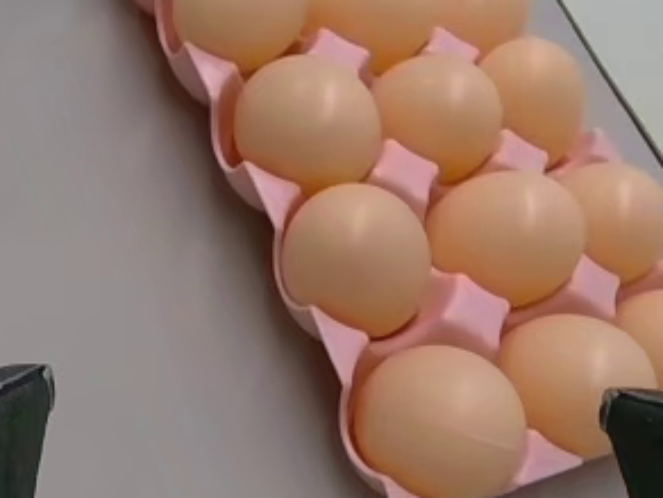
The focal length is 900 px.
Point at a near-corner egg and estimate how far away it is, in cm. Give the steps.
Location: (561, 362)
Edges: (534, 427), (606, 322)
Size in pixels = √((606 − 534)² + (427 − 322)²) = 127 px
True size ≈ 3.3 cm
Depth = focal length × true size ÷ size in pixels = 900 × 3.3 ÷ 127 = 23.4 cm
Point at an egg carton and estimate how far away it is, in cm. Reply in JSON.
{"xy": [466, 317], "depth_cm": 23.4}
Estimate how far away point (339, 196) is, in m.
0.229
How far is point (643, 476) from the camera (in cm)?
9.7
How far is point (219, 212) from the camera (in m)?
0.271
